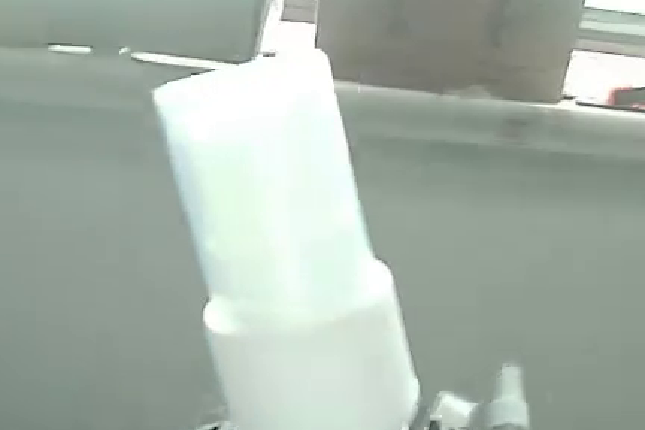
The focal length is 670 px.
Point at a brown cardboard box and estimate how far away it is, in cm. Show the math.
Pixel: (432, 20)
Edges: (318, 25), (578, 25)
Apparent size = 578 - 318 = 260 px
Actual size ≈ 18.8 cm
Distance from the camera = focal length · actual size / apparent size = 670 · 18.8 / 260 = 48.4 cm
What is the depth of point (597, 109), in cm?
48.1
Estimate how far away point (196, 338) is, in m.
0.50
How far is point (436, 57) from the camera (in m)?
0.48
